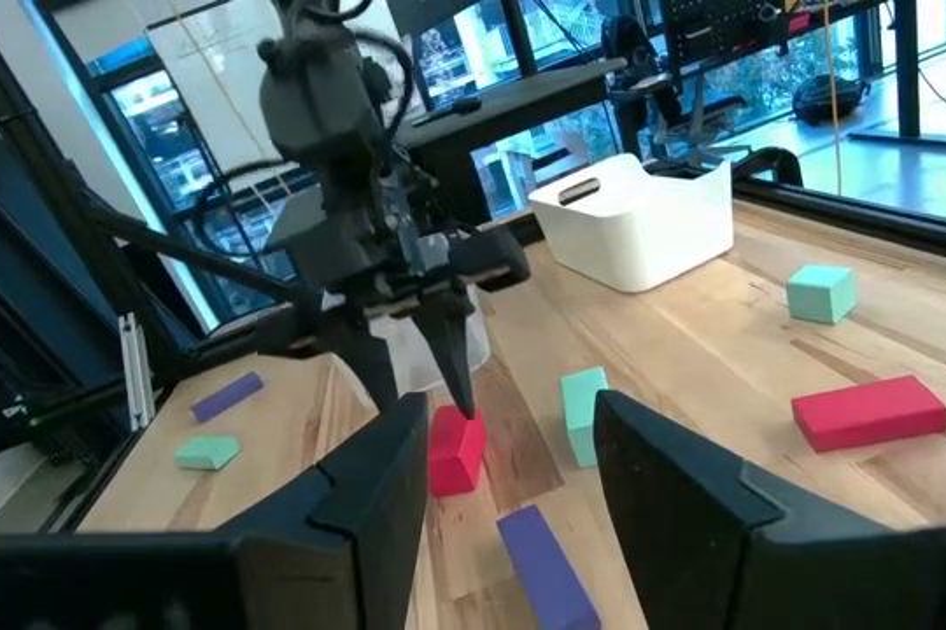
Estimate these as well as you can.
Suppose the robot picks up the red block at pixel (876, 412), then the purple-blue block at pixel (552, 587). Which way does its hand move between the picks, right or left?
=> left
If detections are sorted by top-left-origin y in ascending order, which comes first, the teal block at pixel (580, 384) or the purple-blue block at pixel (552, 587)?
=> the teal block
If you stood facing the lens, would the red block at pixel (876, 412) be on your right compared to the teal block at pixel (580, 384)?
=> no
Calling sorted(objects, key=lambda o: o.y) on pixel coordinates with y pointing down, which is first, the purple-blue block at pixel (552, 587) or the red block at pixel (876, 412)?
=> the red block
